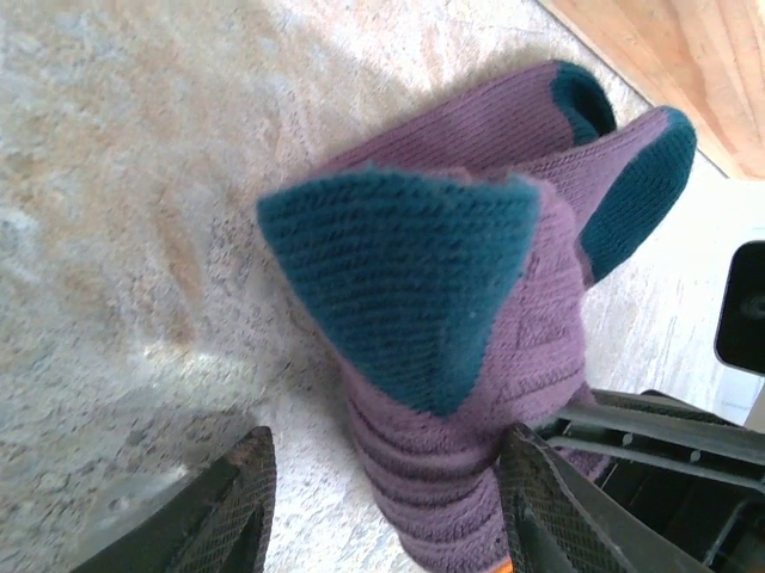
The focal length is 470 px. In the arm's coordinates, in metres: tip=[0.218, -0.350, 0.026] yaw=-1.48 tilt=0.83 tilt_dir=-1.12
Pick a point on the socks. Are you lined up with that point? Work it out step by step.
Socks: pixel (478, 357)
Spot straight below the gripper: (387, 449)
Error right in the picture ≈ 0.014 m
Error up in the picture ≈ 0.019 m
Picture right, in the arm's axes = (cos(yaw), sin(yaw)) = (cos(-1.48), sin(-1.48)) = (0.091, -0.996)
Picture up, in the arm's axes = (-sin(yaw), cos(yaw)) = (0.996, 0.091)
Move = error right · picture right + error up · picture up = 0.014 · (0.091, -0.996) + 0.019 · (0.996, 0.091) = (0.020, -0.012) m
Goal = tip + move = (0.218, -0.350) + (0.020, -0.012) = (0.238, -0.362) m
Distance to move = √(0.020² + (-0.012)²) = 0.023 m
Lined up (within 0.02 m)? 0.023 ≥ 0.02, so no
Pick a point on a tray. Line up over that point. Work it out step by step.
Tray: pixel (681, 47)
Spot straight below the gripper: (387, 449)
Error right in the picture ≈ 0.133 m
Error up in the picture ≈ 0.098 m
Picture right, in the arm's axes = (cos(yaw), sin(yaw)) = (cos(-1.48), sin(-1.48)) = (0.091, -0.996)
Picture up, in the arm's axes = (-sin(yaw), cos(yaw)) = (0.996, 0.091)
Move = error right · picture right + error up · picture up = 0.133 · (0.091, -0.996) + 0.098 · (0.996, 0.091) = (0.110, -0.124) m
Goal = tip + move = (0.218, -0.350) + (0.110, -0.124) = (0.328, -0.474) m
Distance to move = √(0.110² + (-0.124)²) = 0.166 m
Lined up before moving (within 0.02 m)? 0.166 ≥ 0.02, so no
